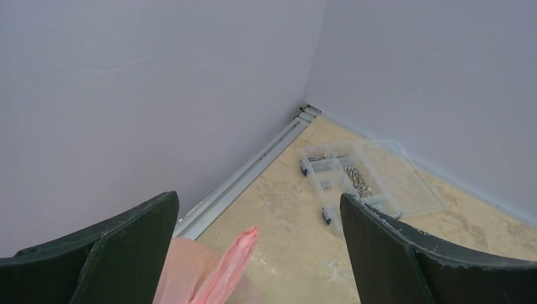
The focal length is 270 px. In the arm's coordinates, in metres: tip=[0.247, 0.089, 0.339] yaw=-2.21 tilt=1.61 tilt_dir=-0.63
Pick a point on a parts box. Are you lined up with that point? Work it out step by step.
Parts box: at (345, 180)
Spot straight below the gripper: below the picture
Gap right in the picture ≈ 0.194 m
Gap up in the picture ≈ 0.264 m
Picture right, in the arm's axes = (cos(yaw), sin(yaw)) = (cos(-2.21), sin(-2.21)) = (-0.597, -0.803)
Picture up, in the arm's axes = (-sin(yaw), cos(yaw)) = (0.803, -0.597)
Move = gap right · picture right + gap up · picture up = 0.194 · (-0.597, -0.803) + 0.264 · (0.803, -0.597) = (0.096, -0.313) m
Target = tip + move = (0.247, 0.089) + (0.096, -0.313) = (0.343, -0.224) m
Distance to move = √(0.096² + (-0.313)²) = 0.327 m
Lined up (within 0.02 m)? 0.327 ≥ 0.02, so no
